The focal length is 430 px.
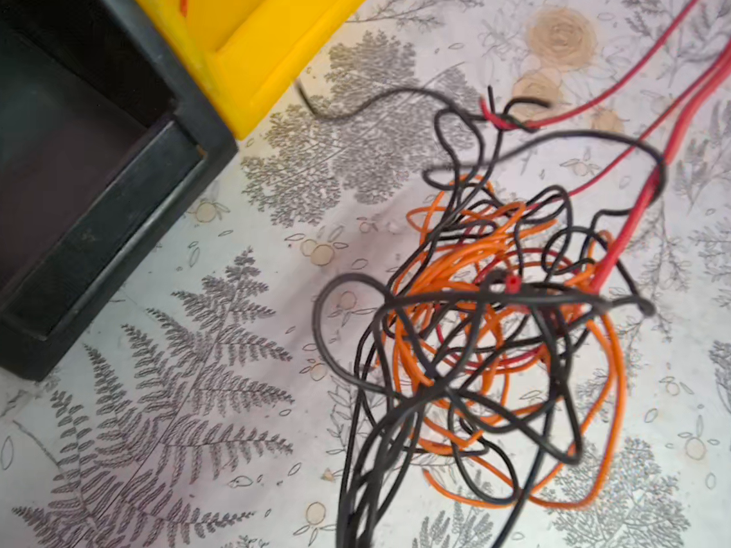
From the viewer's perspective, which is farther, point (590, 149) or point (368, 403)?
point (590, 149)

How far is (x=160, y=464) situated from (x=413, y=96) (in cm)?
20.8

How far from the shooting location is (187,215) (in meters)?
0.211

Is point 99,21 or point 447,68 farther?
point 447,68

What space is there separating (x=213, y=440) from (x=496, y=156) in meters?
0.188

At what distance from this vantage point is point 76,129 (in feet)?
0.717

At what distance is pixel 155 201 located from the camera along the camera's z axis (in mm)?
175

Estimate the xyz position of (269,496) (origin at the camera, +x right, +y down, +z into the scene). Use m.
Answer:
(-0.041, 0.088, 0.172)

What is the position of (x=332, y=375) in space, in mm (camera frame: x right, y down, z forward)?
(-15, 44, 190)

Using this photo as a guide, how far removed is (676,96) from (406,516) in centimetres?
25.1

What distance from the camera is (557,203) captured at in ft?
0.735

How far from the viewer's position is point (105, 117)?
22.2 centimetres

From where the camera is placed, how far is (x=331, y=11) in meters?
0.214

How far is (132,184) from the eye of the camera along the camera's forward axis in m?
0.169

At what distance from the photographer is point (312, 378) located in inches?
7.45

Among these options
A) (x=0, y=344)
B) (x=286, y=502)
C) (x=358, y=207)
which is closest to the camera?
(x=0, y=344)

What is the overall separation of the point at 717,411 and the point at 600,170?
0.397 ft

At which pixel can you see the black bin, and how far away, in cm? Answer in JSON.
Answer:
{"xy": [92, 243], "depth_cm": 16.2}

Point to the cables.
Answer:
(490, 336)
